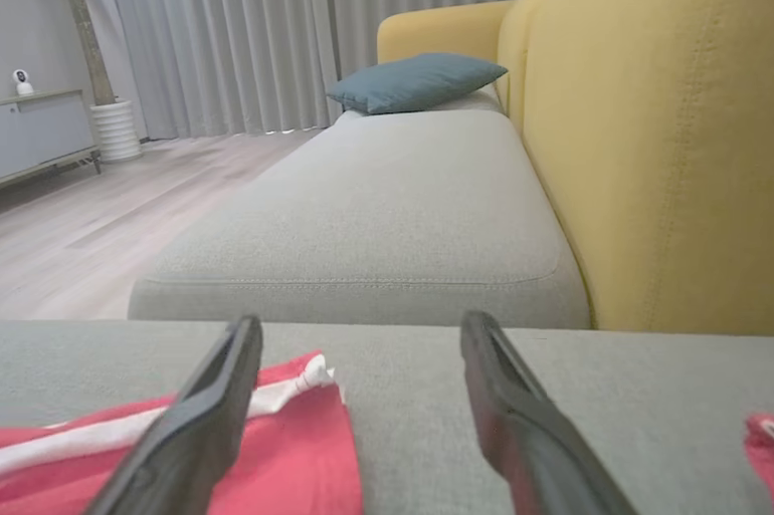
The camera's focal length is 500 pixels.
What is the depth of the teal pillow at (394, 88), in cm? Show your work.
Physical size ≈ 53.0 cm
Endpoints: (338, 102), (495, 65)
Apparent size = √((495 − 338)² + (102 − 65)²) = 161 px
Distance from the camera = focal length × physical size ÷ apparent size = 500 × 53.0 ÷ 161 = 164.6 cm
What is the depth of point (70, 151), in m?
2.81
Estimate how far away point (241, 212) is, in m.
0.72
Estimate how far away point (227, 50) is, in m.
3.63
